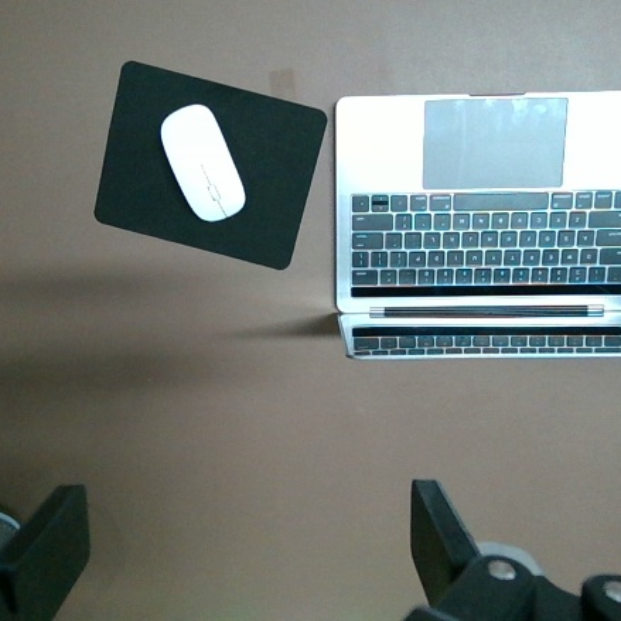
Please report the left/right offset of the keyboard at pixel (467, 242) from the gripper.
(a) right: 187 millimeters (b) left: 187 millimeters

a

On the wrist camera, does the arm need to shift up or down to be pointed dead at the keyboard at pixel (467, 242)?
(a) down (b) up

b

